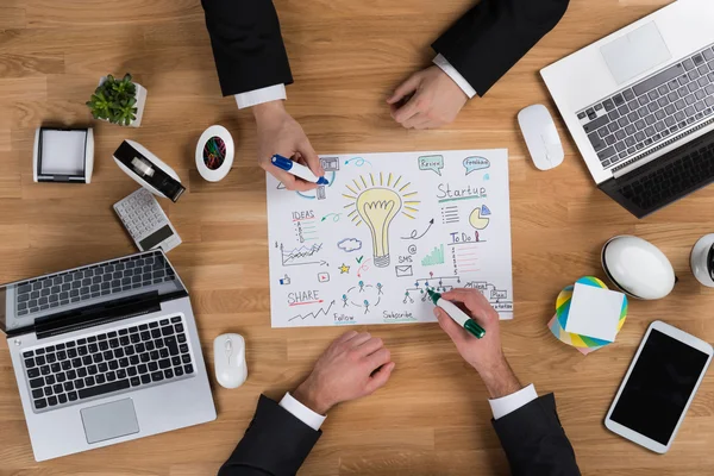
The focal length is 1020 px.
In the real world which is larger: the laptop keyboard @ (107, 363) or the sketch on paper @ (390, 238)? sketch on paper
